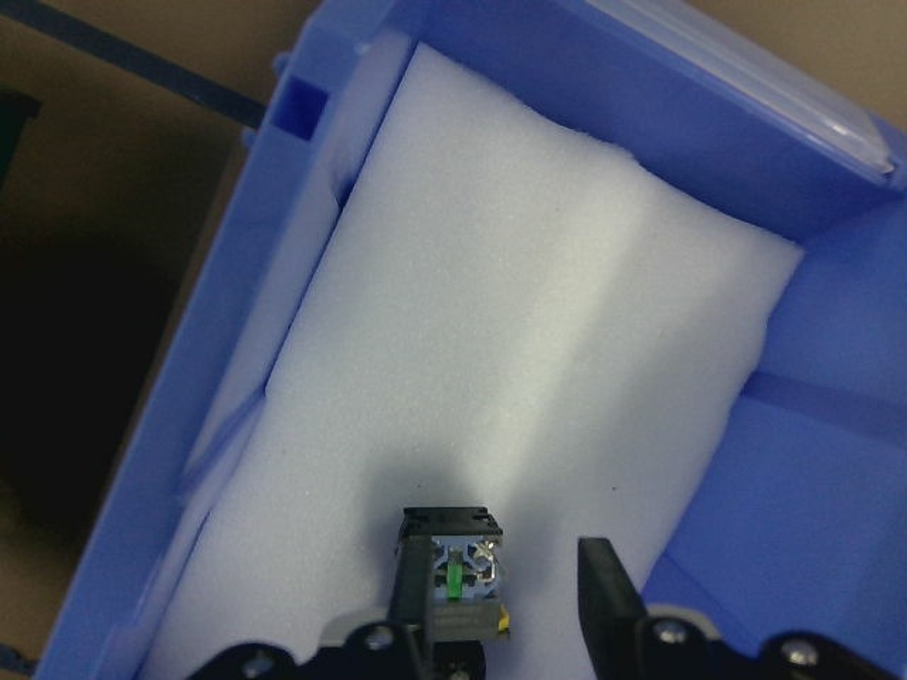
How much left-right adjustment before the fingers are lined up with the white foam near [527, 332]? right by 1.5 centimeters
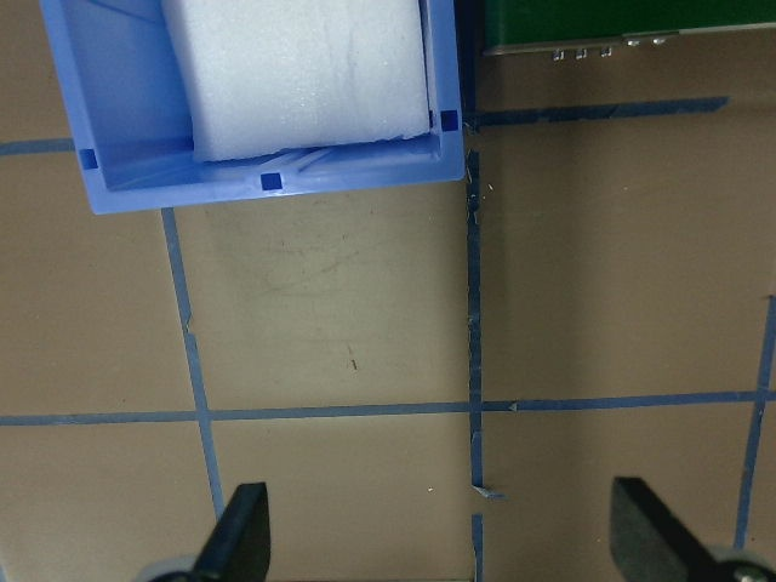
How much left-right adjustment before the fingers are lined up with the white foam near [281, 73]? left by 8.8 centimeters
